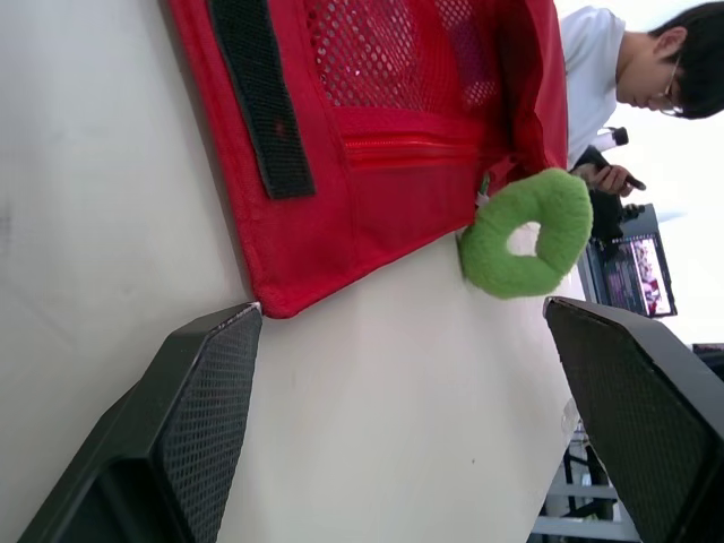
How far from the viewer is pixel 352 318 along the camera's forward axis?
5.48 inches

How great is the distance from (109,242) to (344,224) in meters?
0.066

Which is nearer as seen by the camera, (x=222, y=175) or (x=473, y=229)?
(x=222, y=175)

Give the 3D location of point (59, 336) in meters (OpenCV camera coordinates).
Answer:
(-0.050, 0.010, 0.073)

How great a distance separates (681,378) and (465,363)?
16.7 centimetres

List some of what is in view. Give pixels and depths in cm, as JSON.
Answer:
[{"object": "person", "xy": [598, 57], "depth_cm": 95.0}]

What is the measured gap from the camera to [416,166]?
179 mm

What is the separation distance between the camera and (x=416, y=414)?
0.167m

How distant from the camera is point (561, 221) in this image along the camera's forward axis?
23.1 centimetres

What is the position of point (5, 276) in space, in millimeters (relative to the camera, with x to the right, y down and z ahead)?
(-56, 0, 68)

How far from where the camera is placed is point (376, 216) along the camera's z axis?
0.151 m

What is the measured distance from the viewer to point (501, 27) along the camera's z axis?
25.3 centimetres

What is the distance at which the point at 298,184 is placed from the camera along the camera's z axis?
0.117m

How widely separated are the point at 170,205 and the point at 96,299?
0.99 inches

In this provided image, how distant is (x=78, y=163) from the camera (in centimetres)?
8.0

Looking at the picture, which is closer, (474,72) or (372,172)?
(372,172)

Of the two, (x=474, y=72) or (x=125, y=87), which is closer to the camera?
(x=125, y=87)

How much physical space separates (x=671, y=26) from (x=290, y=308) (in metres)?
1.161
